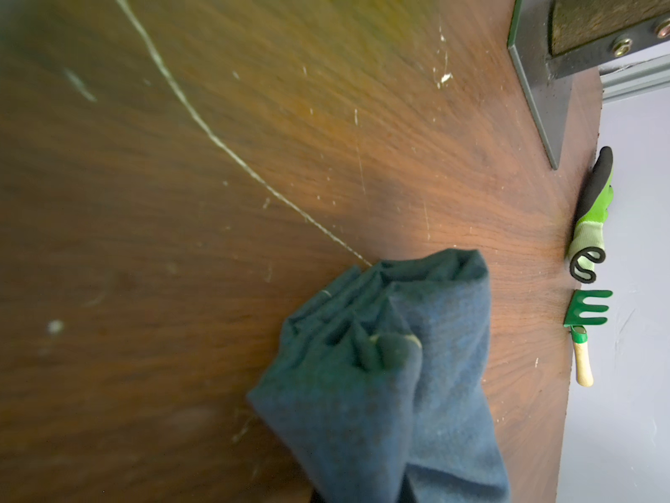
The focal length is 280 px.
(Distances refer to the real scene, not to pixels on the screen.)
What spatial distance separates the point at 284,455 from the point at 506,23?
23.8cm

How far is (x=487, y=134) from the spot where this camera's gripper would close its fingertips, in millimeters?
160

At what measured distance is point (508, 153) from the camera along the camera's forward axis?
18.7cm

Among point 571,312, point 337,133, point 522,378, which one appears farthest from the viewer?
point 571,312

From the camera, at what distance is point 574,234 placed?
34.1cm

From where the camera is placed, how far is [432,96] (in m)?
0.123

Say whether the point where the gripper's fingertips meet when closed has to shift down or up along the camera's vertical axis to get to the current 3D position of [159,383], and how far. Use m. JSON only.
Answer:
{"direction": "up", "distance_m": 0.026}

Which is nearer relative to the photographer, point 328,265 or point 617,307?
point 328,265

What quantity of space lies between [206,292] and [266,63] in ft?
0.185

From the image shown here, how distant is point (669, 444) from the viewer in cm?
37.9

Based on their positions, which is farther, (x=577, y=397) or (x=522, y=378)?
(x=577, y=397)

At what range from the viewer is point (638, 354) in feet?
1.352

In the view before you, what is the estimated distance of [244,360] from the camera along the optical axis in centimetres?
7.7

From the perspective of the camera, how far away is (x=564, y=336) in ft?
1.270

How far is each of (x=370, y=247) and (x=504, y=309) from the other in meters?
0.160

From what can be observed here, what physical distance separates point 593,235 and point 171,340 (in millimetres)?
441

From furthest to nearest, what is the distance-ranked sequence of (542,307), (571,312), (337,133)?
1. (571,312)
2. (542,307)
3. (337,133)

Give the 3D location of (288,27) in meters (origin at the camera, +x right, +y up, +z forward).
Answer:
(-0.012, 0.056, 0.079)

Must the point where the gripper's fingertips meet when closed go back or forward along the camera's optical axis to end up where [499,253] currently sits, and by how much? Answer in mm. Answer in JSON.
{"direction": "forward", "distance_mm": 95}

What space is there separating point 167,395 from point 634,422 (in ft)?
2.192

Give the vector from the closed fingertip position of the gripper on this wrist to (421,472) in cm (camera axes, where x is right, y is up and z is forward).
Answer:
(1.9, -1.1, -1.0)

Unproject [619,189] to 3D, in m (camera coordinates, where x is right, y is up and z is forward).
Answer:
(0.502, 0.102, 0.456)

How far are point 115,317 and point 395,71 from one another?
0.111 m

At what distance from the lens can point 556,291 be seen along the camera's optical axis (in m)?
0.324

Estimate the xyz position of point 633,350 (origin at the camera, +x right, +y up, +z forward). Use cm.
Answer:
(49.4, -15.2, 41.6)

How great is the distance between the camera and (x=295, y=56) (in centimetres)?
8.1

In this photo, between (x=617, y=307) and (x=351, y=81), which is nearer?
(x=351, y=81)
